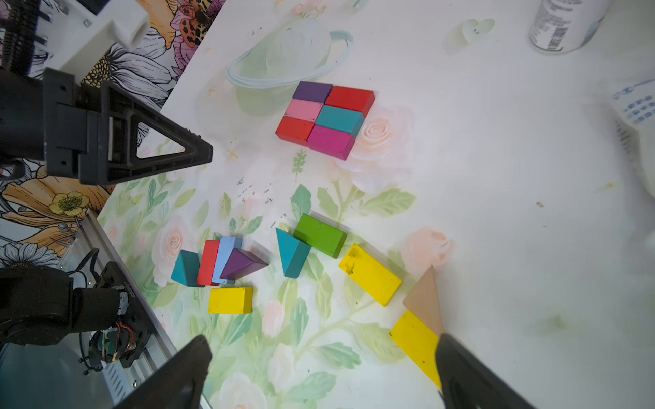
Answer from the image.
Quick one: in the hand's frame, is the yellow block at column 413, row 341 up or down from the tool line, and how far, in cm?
Down by 9 centimetres
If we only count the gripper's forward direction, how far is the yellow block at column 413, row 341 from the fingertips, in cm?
7 centimetres
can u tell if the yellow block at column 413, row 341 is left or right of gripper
Right
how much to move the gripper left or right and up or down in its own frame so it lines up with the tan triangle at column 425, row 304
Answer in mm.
Right by 86 millimetres; down by 61 millimetres
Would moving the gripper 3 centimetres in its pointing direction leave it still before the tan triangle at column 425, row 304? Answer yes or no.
Yes
